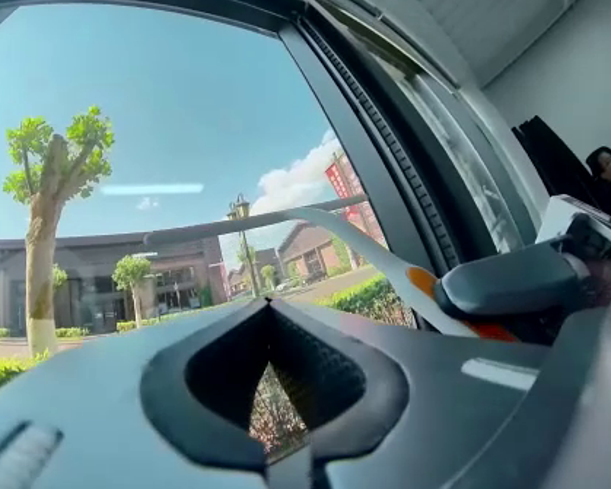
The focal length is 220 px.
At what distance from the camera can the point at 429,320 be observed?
10.5 centimetres

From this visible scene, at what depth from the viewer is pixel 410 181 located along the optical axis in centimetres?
28.1

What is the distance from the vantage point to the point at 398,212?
295mm

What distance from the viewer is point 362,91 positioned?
29.1cm

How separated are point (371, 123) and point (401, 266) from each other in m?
0.264

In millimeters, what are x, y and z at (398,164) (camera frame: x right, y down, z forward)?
(132, -105, 285)

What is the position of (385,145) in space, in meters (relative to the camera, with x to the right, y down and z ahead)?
(0.119, -0.136, 0.289)

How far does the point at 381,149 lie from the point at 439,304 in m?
0.258

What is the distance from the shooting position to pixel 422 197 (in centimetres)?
27.6

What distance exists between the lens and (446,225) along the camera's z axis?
0.879ft

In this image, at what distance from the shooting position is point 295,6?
12.55 inches

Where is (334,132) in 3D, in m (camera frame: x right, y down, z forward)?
(0.055, -0.189, 0.344)

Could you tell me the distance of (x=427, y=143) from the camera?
0.285 meters

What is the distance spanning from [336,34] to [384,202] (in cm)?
35.6

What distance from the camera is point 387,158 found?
11.49 inches
